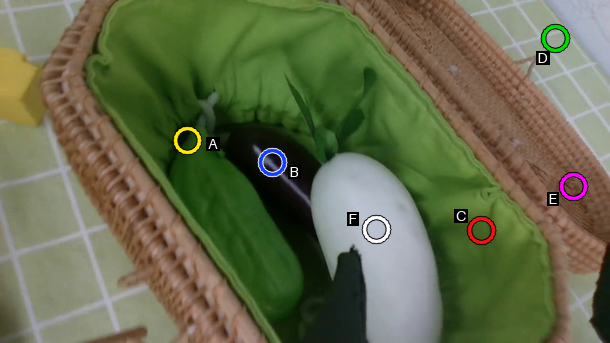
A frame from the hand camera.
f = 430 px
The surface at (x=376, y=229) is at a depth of 21.5 centimetres.
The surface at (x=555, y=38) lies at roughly 47.2 centimetres from the camera.
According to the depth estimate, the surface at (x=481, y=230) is 22.4 centimetres from the camera.
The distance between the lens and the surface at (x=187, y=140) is 26.2 centimetres.
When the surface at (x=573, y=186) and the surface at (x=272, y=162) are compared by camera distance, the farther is the surface at (x=573, y=186).
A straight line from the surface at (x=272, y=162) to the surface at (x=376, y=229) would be 8.0 centimetres long.
